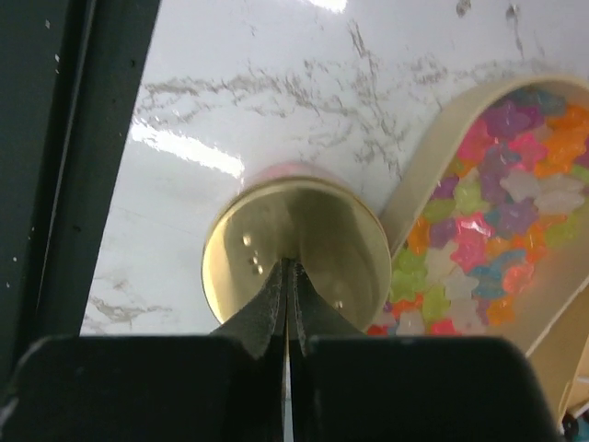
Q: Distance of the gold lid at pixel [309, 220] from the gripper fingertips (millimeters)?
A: 25 millimeters.
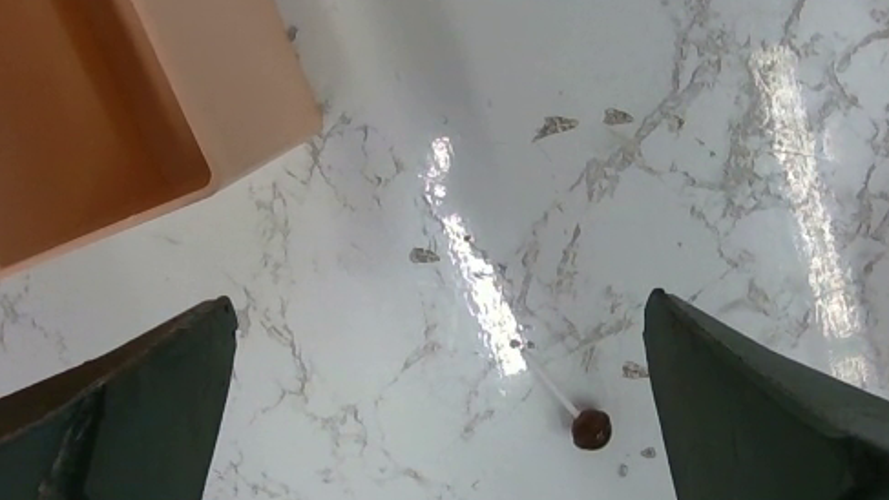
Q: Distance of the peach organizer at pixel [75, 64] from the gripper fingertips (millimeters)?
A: 153 millimeters.
